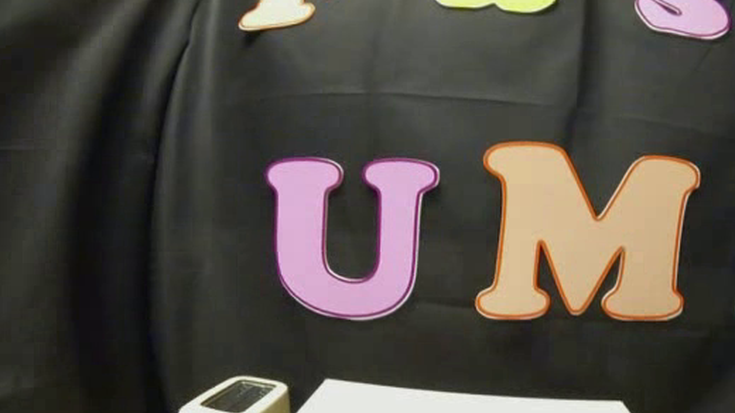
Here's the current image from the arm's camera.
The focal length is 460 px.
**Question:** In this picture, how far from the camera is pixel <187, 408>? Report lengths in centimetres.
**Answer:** ~58.9 cm

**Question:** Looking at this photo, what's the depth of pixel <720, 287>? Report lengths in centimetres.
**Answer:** ~53.8 cm

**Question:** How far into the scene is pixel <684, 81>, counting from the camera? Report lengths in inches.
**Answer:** ~23.6 in

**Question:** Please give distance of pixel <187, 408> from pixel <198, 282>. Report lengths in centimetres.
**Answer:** ~30.0 cm

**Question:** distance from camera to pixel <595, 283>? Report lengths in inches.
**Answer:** ~23.7 in

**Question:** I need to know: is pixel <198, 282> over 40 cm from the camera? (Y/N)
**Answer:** Y

